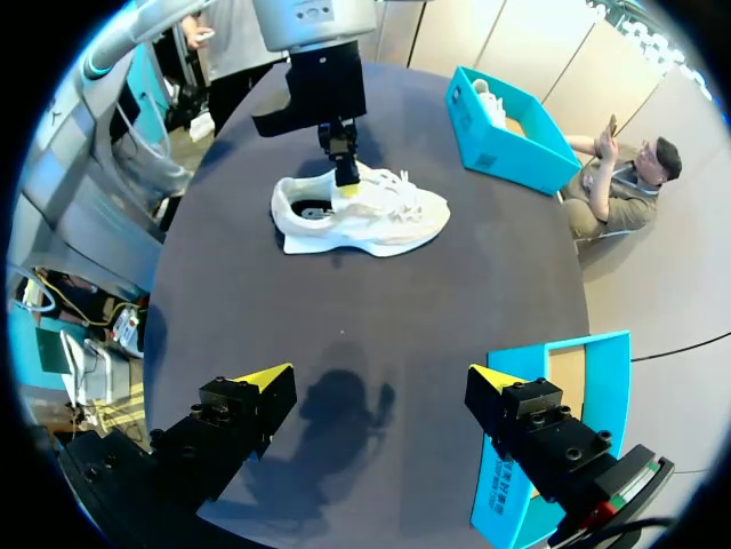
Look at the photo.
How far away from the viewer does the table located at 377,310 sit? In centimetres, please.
around 37.1cm
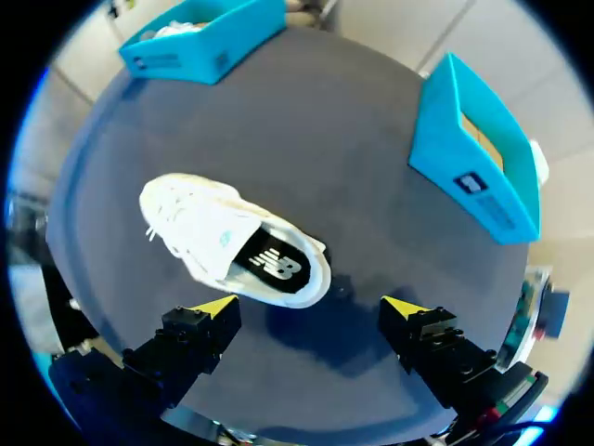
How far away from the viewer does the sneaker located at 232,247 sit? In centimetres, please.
around 15.7cm
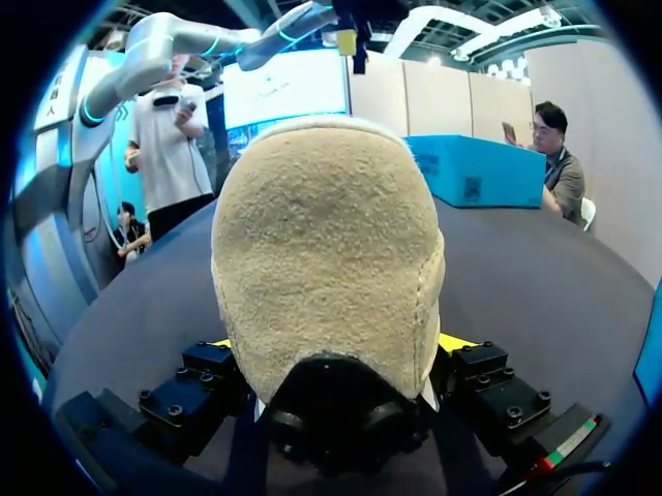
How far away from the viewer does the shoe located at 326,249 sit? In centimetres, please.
around 5.4cm
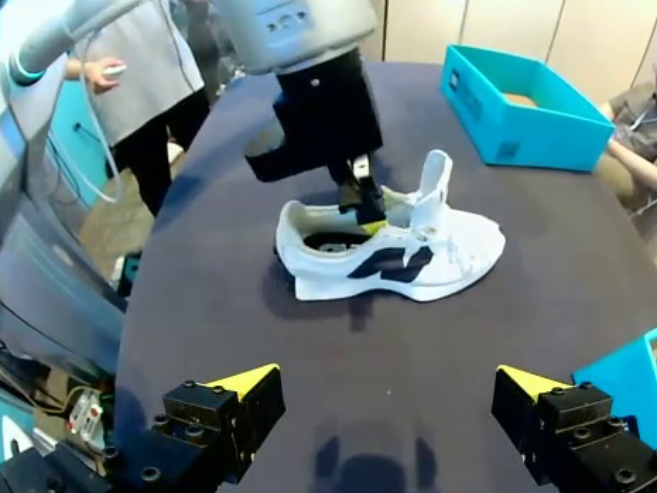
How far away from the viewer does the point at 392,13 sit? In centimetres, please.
around 149.2cm
